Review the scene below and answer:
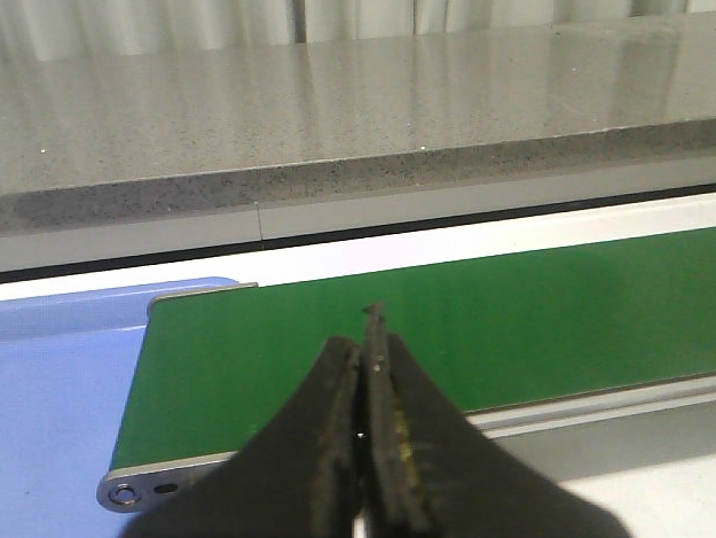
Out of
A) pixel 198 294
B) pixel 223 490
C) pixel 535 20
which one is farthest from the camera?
pixel 535 20

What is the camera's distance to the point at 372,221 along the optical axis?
601 millimetres

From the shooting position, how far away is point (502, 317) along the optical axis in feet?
1.235

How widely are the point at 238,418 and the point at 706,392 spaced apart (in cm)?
26.7

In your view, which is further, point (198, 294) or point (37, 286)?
point (37, 286)

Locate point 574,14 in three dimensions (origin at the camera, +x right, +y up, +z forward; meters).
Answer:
(0.437, 0.513, 1.116)

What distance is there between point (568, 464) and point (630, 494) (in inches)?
1.46

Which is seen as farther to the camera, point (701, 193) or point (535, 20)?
point (535, 20)

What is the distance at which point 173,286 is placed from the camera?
0.499m

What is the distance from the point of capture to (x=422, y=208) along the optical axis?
60.1cm

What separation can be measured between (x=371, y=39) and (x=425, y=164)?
59.5cm

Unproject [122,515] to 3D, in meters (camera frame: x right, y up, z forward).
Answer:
(-0.139, -0.145, 0.343)

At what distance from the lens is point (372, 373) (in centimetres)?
9.9

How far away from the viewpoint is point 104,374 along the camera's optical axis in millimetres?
445

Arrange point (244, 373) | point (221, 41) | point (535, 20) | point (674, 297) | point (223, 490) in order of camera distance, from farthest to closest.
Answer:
point (535, 20) > point (221, 41) > point (674, 297) > point (244, 373) > point (223, 490)

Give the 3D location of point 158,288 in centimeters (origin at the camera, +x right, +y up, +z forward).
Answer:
(-17.4, -1.7, 49.6)

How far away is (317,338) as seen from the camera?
371mm

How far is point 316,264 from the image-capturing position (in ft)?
1.857

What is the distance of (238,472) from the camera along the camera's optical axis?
0.068 meters

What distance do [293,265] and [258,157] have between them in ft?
0.383

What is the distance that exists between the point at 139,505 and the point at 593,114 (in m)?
0.582

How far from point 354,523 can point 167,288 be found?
445mm

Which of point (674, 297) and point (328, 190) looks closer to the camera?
point (674, 297)
